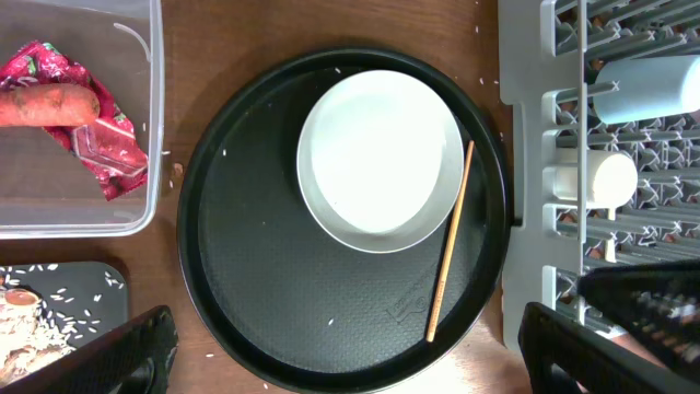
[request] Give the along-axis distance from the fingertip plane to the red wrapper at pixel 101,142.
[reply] 21.1 centimetres
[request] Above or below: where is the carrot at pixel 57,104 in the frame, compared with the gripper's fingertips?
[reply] above
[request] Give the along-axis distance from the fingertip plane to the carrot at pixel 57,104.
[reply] 19.6 centimetres
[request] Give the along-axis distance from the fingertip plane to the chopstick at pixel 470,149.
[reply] 32.7 centimetres
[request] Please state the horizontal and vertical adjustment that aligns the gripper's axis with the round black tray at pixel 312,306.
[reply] left: 4.0 centimetres, down: 19.3 centimetres
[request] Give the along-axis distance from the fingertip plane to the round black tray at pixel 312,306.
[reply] 21.1 centimetres
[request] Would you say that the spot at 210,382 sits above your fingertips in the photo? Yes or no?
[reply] no
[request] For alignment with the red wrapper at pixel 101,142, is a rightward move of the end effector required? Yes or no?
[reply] no
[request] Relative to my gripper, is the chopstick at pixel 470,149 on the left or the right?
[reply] right
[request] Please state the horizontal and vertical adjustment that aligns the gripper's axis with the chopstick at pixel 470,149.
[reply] right: 14.0 centimetres, down: 6.0 centimetres
